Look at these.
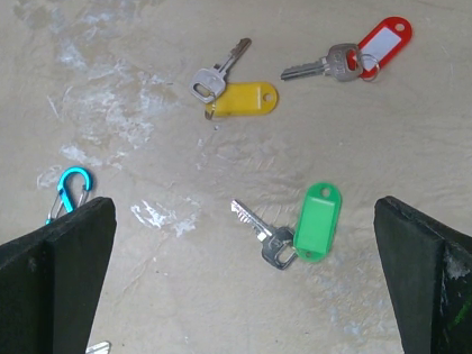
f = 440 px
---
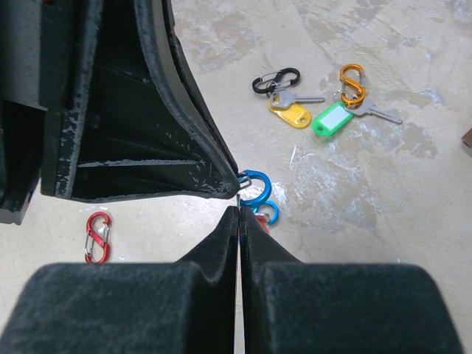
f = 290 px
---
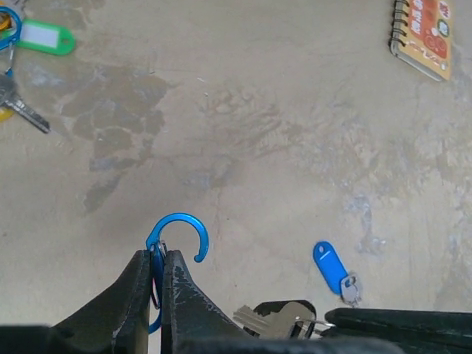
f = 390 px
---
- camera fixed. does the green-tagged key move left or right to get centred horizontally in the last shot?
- Right.
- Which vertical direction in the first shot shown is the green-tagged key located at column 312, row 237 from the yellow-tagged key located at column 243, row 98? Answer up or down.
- Down.
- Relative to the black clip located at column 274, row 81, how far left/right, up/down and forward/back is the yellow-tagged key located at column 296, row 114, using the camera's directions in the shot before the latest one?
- Right 19 mm / down 38 mm / back 16 mm.
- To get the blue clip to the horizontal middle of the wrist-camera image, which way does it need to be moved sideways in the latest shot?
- Right.
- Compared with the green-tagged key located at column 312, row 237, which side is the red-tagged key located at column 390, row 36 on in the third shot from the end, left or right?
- Right.
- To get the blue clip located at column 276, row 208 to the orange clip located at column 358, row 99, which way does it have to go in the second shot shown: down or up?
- Up.
